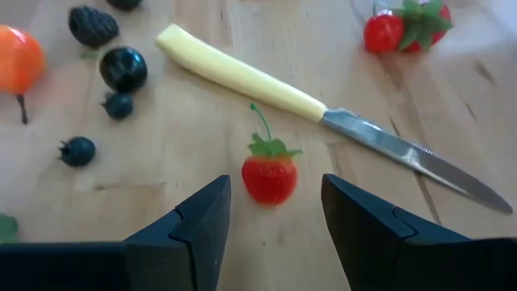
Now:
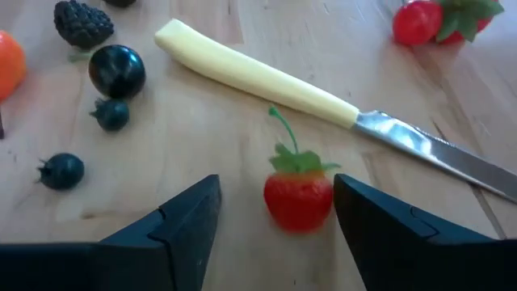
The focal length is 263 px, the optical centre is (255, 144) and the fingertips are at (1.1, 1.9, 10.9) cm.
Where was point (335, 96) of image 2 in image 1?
[308, 95]
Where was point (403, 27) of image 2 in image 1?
[372, 37]
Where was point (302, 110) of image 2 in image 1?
[279, 106]
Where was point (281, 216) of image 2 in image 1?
[255, 190]
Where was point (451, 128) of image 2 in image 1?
[405, 124]
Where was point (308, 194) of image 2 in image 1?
[276, 173]
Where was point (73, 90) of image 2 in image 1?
[85, 83]
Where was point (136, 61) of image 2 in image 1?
[139, 61]
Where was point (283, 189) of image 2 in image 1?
[256, 169]
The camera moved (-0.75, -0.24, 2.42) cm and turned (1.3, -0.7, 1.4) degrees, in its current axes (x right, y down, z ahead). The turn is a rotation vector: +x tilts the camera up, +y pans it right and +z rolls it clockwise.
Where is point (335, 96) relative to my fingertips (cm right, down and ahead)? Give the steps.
In image 1: (308, 95)
Lens distortion: small
Corrected for the turn = (308, 95) rotated by (-1.3, 0.7, -1.4) degrees = (310, 100)
Parallax in x = 310 - 335 = -25 px
Pixels from centre = 310 - 255 = 55 px
Depth = (focal length * move right - pixels from centre * move ahead) / parallax = (263 * (-0.75) - 55 * 2.42) / (-25) = (-197.25 - 133.1) / (-25) = -330.35 / (-25) = 13.2 cm
Right of the camera = (x - centre x) * depth / focal length = (335 - 255) * 13.2 / 263 = 4.0 cm
Down from the camera = (y - centre y) * depth / focal length = (96 - 144) * 13.2 / 263 = -2.4 cm
Offset = (right, down, depth) - fingertips = (4.0, -2.4, 13.2) - (1.1, 1.9, 10.9) = (2.9, -4.3, 2.3) cm
Between the fingers? no
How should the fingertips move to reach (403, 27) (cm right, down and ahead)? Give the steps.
In image 1: (372, 37)
Lens distortion: small
Corrected for the turn = (372, 37) rotated by (-1.3, 0.7, -1.4) degrees = (372, 40)
Parallax in x = 372 - 403 = -31 px
Pixels from centre = 372 - 255 = 117 px
Depth = (focal length * move right - pixels from centre * move ahead) / parallax = (263 * (-0.75) - 117 * 2.42) / (-31) = (-197.25 - 283.14) / (-31) = -480.39 / (-31) = 15.5 cm
Right of the camera = (x - centre x) * depth / focal length = (403 - 255) * 15.5 / 263 = 8.7 cm
Down from the camera = (y - centre y) * depth / focal length = (27 - 144) * 15.5 / 263 = -6.9 cm
Offset = (right, down, depth) - fingertips = (8.7, -6.9, 15.5) - (1.1, 1.9, 10.9) = (7.6, -8.8, 4.6) cm
Between the fingers? no
